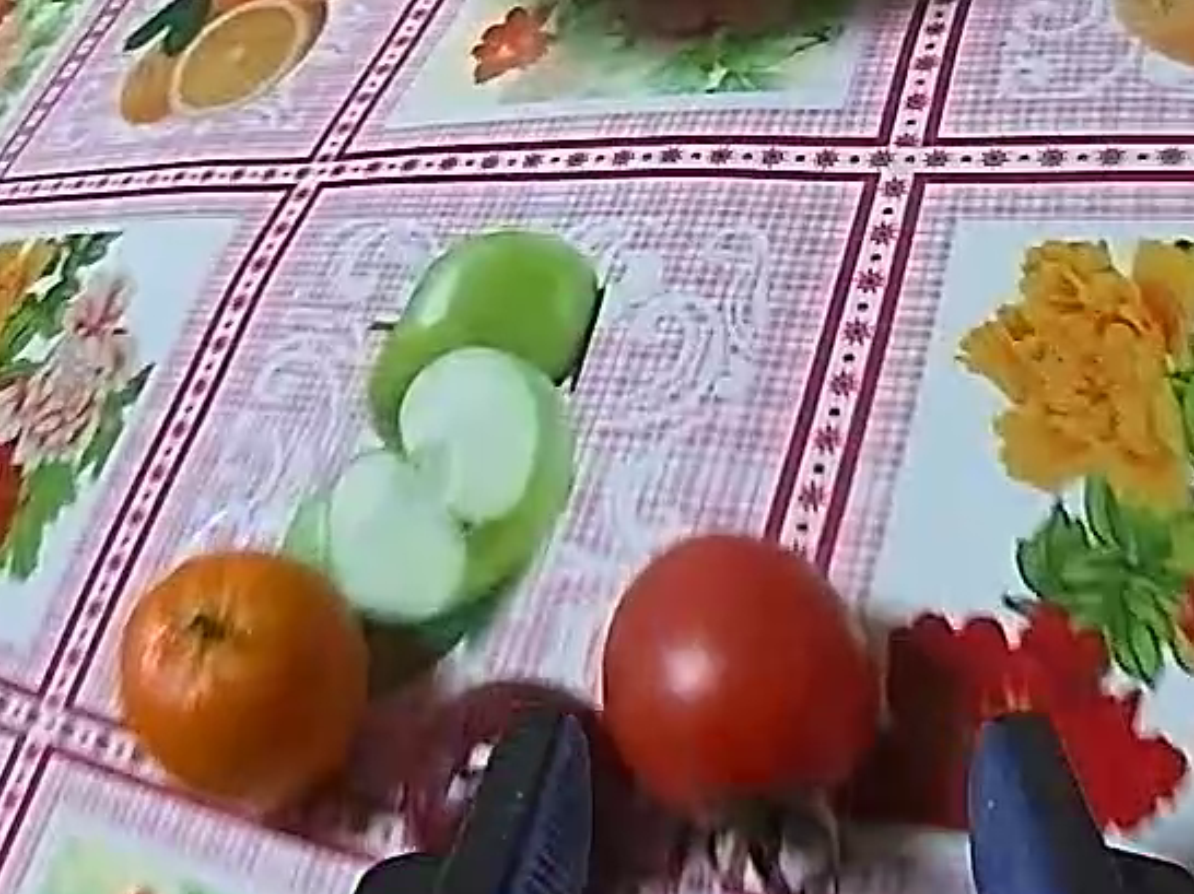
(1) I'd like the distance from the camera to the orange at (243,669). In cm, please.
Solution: 16.1 cm
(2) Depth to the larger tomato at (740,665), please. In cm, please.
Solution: 14.2 cm
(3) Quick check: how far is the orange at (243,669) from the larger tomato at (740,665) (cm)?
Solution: 6.8 cm
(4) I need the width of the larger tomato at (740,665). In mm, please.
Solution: 31 mm
